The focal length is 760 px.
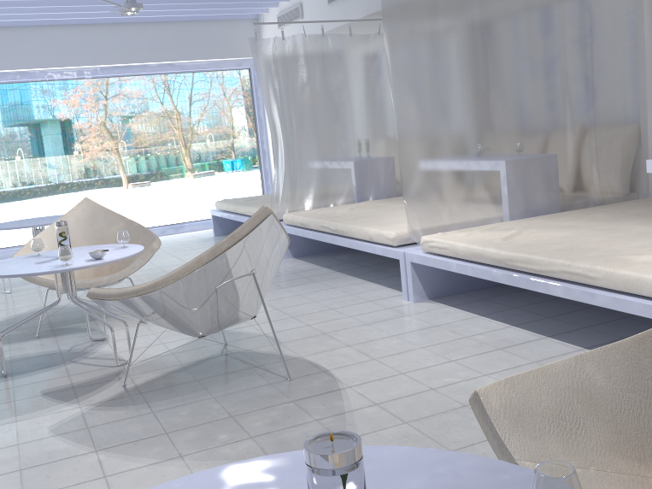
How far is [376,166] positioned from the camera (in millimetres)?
6819

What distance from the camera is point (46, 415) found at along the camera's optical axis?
317 centimetres

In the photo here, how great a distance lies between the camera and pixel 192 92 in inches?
419

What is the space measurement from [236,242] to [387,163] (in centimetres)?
388

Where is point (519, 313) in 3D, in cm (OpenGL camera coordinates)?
(101, -36, -396)

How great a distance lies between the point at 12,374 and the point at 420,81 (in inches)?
106

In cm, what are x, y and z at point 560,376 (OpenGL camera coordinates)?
(52, -29, -168)

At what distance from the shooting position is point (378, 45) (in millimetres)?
6689

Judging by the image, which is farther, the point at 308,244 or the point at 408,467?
the point at 308,244

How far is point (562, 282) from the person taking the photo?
3244mm

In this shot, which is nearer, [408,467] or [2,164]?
[408,467]

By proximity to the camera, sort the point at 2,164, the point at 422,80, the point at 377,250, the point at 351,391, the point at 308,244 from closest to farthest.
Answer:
the point at 351,391 < the point at 422,80 < the point at 377,250 < the point at 308,244 < the point at 2,164

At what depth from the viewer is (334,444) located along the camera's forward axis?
0.81m

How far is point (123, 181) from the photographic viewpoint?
409 inches

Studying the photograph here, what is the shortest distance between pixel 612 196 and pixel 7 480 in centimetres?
402

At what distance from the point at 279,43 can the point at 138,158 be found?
4.68 metres

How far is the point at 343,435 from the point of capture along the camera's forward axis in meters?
0.83

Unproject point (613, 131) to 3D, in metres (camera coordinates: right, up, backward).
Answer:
(1.92, 0.76, -4.99)

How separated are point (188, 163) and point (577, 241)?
7.84 meters

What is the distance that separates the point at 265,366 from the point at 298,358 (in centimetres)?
17

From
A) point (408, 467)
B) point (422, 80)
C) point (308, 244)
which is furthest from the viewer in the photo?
point (308, 244)

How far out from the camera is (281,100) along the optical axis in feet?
20.7

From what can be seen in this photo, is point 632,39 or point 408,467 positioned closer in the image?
point 408,467
